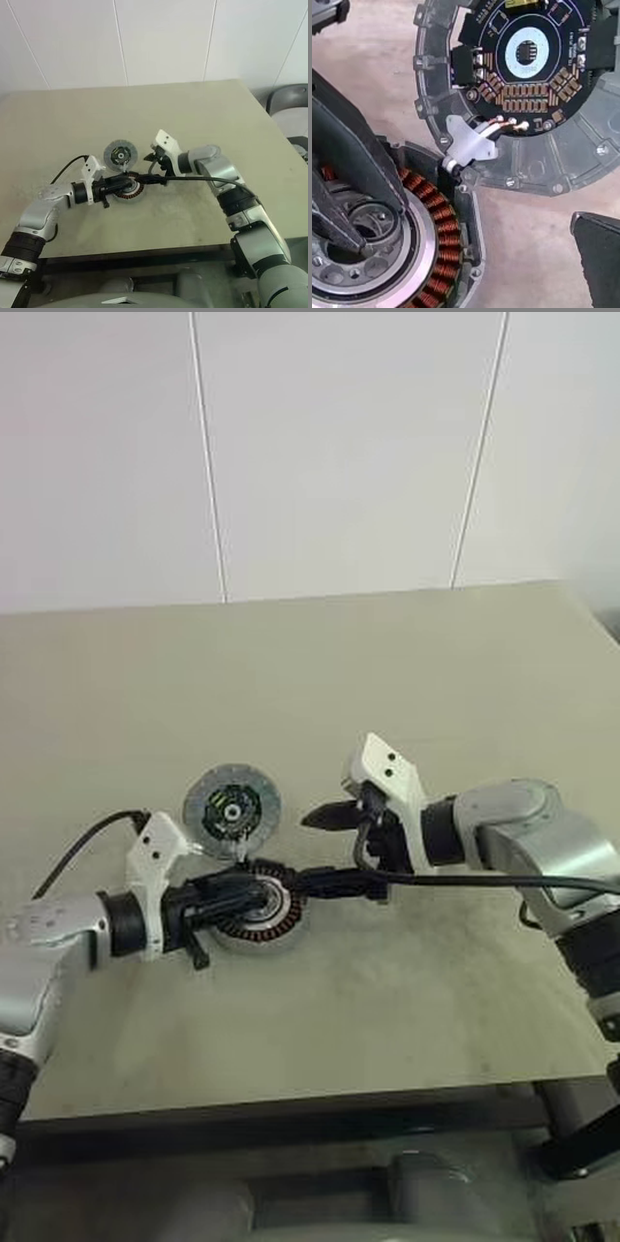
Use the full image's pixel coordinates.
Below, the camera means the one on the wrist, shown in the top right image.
The camera depth at the motor housing at (444, 262) is 6.0 inches.
Of point (365, 274) and point (391, 54), the one with the larger depth is point (391, 54).
From the look of it, the lid at (550, 44) is 5.8 inches from the camera.
Between point (357, 298) and point (499, 240), the one closer to the camera is point (357, 298).
The camera depth at point (332, 257) is 5.9 inches.
The distance from the camera to point (606, 146) comes out to 5.4 inches.
The distance from the camera to point (521, 171) is 6.0 inches.
